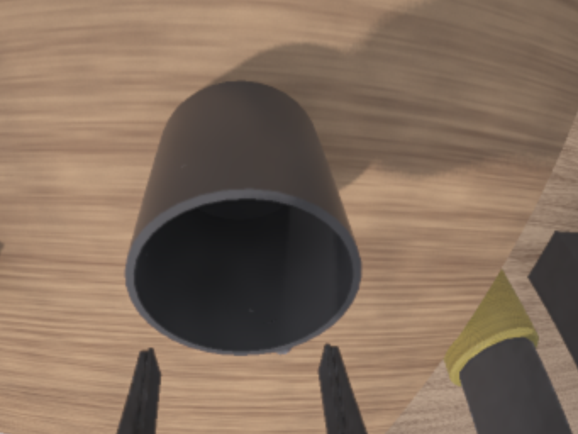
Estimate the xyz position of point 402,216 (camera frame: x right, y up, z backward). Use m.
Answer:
(0.067, 0.001, -0.244)

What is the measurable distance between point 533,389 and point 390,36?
269 mm

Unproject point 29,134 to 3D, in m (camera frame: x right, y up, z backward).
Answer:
(-0.130, 0.044, -0.184)

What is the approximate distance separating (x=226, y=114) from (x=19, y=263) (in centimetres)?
18.4

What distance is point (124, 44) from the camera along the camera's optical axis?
0.546ft

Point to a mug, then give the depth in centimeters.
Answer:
(241,246), 21.0 centimeters

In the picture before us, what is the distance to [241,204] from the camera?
0.22 meters

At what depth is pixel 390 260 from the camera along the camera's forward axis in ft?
0.87

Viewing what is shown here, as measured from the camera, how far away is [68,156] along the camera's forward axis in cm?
19.5

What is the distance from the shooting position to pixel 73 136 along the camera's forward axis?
0.621 ft

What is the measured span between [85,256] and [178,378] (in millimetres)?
149

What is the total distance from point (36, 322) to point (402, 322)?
0.915 ft

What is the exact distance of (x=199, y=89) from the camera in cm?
18.5

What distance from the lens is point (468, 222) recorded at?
0.25 metres

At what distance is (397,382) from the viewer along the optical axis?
1.207ft
